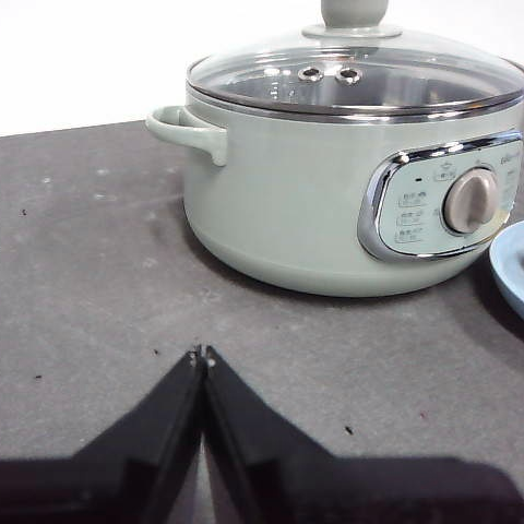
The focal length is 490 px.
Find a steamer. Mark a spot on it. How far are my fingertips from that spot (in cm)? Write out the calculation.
Where the fingertips would meet: pixel (200, 362), depth ~ 13.3 cm
Steamer: pixel (314, 186), depth ~ 29.6 cm
Forward = object depth - fingertip depth = 29.6 - 13.3 = 16.3 cm
Right of the fingertips ~ 6.8 cm
Down from the fingertips ~ -7.3 cm
Straight-line distance = sqrt(forward**2 + right**2 + down**2) = sqrt(16.3**2 + 6.8**2 + (-7.3)**2) = 19.1 cm
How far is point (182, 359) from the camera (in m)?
0.12
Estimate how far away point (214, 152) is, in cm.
32.2
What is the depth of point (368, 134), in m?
0.28
